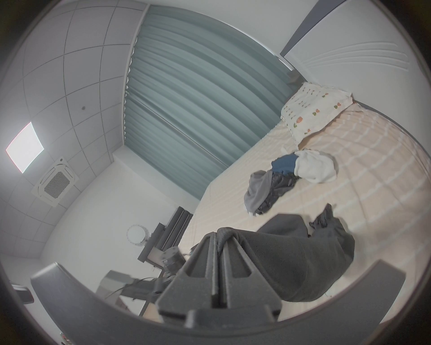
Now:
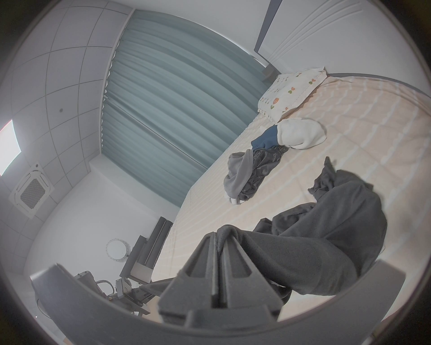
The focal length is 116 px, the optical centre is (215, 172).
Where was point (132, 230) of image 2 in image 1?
[152, 218]
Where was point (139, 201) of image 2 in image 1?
[159, 191]
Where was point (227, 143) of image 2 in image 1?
[248, 145]
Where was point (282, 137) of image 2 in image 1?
[298, 171]
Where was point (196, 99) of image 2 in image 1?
[219, 99]
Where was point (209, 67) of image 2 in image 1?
[232, 67]
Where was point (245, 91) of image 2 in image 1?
[269, 94]
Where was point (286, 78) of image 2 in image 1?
[311, 91]
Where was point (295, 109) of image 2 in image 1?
[316, 133]
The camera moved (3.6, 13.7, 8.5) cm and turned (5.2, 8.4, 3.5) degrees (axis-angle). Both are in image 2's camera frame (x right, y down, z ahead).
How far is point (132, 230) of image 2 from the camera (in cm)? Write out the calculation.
In image 1: (152, 218)
Lens distortion: too large to triangulate
Depth by eye: about 226.3 cm
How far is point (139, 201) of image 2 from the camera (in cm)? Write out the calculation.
In image 1: (159, 191)
Lens distortion: too large to triangulate
Depth by eye: about 249.2 cm
